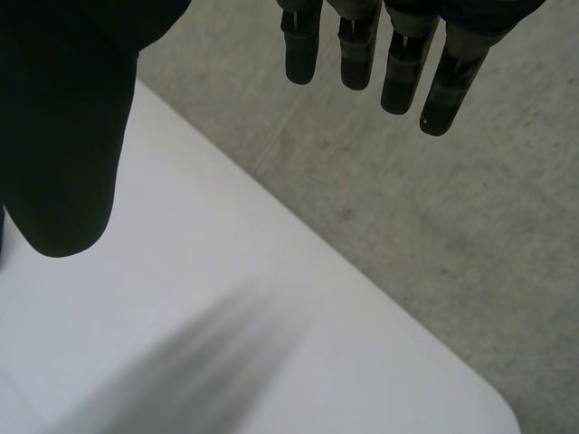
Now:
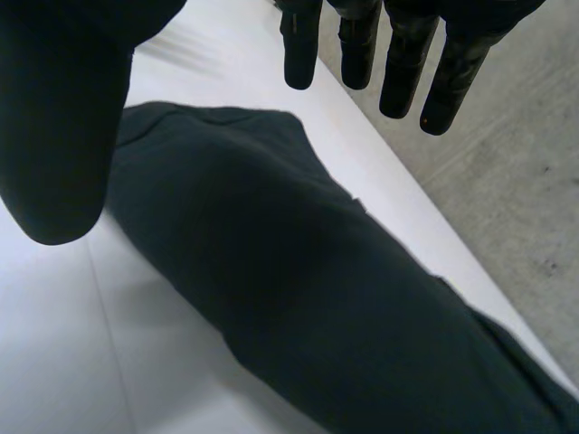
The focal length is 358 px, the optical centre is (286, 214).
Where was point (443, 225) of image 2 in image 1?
[271, 202]
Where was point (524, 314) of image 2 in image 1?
[340, 250]
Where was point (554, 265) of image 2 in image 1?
[348, 211]
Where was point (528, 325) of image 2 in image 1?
[345, 257]
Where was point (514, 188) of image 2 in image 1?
[312, 162]
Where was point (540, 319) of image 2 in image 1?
[350, 251]
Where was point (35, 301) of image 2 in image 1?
out of view
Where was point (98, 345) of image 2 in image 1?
out of view
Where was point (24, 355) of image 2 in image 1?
out of view
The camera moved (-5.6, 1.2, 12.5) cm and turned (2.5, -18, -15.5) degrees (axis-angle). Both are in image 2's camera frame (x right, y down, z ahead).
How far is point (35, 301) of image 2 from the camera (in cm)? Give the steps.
In image 1: out of view, so can't triangulate
Depth by eye ≈ 14.9 cm
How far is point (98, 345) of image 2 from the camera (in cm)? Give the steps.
In image 1: out of view, so can't triangulate
Depth by eye ≈ 15.2 cm
